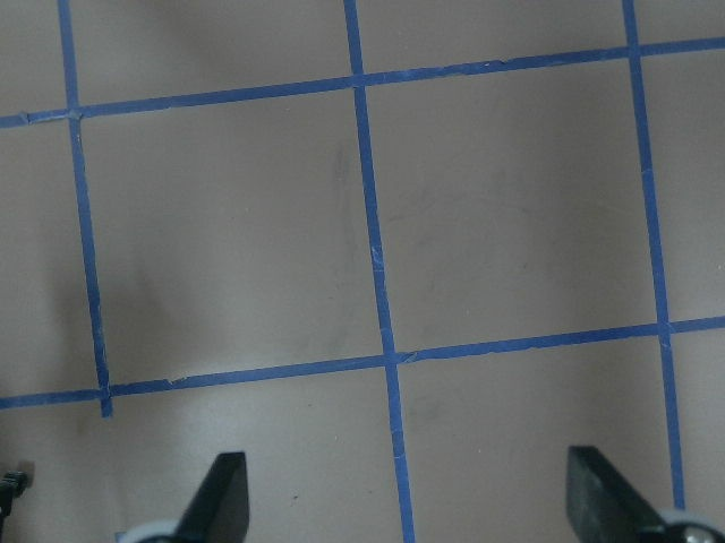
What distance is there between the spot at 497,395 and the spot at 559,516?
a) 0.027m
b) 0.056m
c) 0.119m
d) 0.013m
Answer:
c
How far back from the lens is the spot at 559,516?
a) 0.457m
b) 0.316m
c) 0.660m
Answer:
a
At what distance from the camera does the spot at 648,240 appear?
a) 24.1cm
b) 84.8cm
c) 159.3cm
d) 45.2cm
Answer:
d
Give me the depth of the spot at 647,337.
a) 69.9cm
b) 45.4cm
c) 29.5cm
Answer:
b
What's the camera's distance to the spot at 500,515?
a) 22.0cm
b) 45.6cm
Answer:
b
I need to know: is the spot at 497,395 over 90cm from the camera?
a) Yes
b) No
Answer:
b
